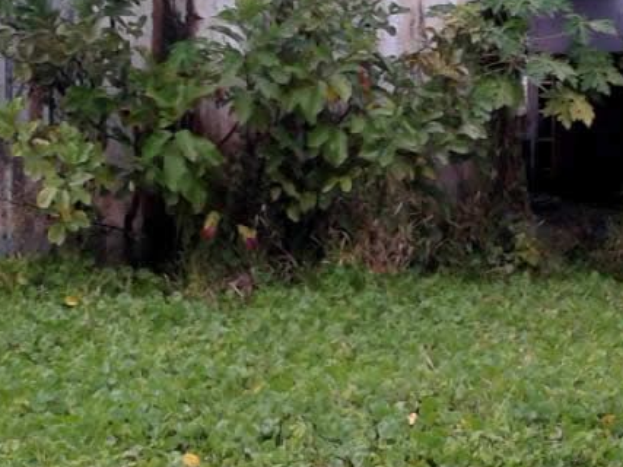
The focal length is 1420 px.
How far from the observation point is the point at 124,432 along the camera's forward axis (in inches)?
221

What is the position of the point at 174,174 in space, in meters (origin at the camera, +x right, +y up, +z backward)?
(-0.77, 0.33, -8.06)

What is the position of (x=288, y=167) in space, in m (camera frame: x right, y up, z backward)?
(-0.14, 0.40, -8.49)

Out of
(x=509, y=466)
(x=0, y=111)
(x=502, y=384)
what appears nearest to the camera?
(x=509, y=466)

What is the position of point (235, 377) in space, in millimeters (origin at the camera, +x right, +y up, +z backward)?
(-329, -629, -6324)

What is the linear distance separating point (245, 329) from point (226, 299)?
2.48ft

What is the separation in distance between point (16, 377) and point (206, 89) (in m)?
2.34

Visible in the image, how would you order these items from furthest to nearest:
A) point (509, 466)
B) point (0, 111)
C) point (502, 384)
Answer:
1. point (0, 111)
2. point (502, 384)
3. point (509, 466)

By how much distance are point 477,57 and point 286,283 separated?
1.81 metres

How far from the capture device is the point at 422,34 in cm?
902

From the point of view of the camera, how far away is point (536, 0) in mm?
8480

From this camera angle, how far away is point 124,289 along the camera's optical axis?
820cm

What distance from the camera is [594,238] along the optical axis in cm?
945

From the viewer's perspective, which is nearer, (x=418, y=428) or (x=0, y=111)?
(x=418, y=428)

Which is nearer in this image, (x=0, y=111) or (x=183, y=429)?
(x=183, y=429)

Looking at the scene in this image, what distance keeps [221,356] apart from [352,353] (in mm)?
644

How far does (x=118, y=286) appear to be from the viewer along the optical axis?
8315 millimetres

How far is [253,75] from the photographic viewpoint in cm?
813

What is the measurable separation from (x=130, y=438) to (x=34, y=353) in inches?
57.0

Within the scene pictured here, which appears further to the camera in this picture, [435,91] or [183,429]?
[435,91]

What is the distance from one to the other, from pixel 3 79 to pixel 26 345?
2385 millimetres

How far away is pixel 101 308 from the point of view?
773 cm

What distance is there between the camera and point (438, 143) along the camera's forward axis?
8413 millimetres
